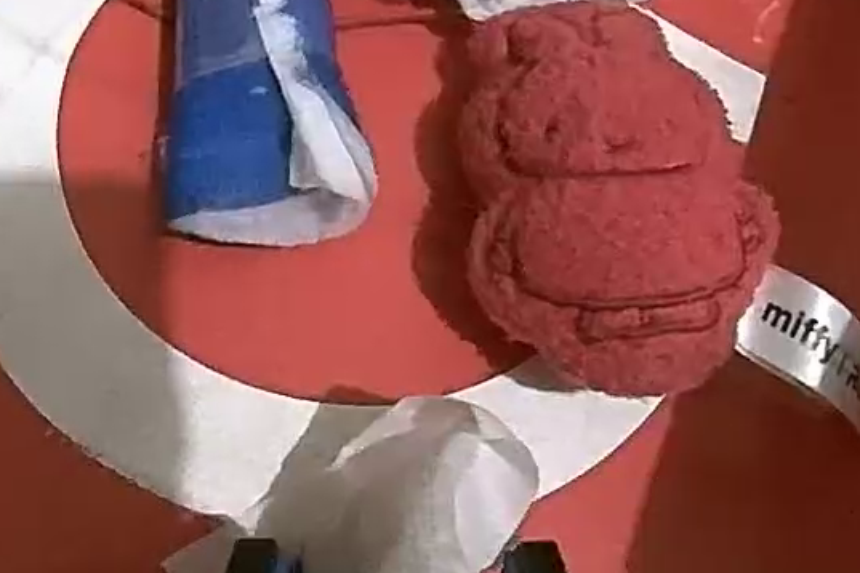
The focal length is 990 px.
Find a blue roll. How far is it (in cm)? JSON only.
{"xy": [245, 71], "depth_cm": 14.2}
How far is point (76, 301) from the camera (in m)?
0.141
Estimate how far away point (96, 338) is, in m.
0.139
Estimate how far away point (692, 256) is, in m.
0.127
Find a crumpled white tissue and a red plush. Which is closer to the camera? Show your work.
Crumpled white tissue: at (413, 567), depth ≈ 10.0 cm
Red plush: at (598, 215), depth ≈ 12.9 cm
Compare the depths: 10.0 < 12.9
Closer: crumpled white tissue
